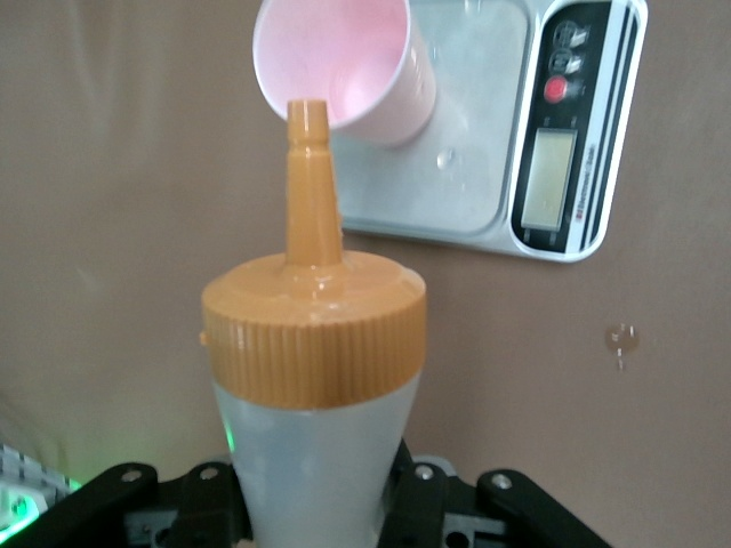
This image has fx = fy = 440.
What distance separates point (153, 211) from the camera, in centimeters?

39.7 cm

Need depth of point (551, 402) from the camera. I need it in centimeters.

28.2 cm

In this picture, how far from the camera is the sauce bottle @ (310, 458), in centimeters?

9.5 cm

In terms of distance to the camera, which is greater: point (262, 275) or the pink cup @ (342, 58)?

The pink cup @ (342, 58)

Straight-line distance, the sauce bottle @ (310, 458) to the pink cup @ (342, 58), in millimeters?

215 mm

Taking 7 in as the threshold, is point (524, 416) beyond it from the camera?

Yes

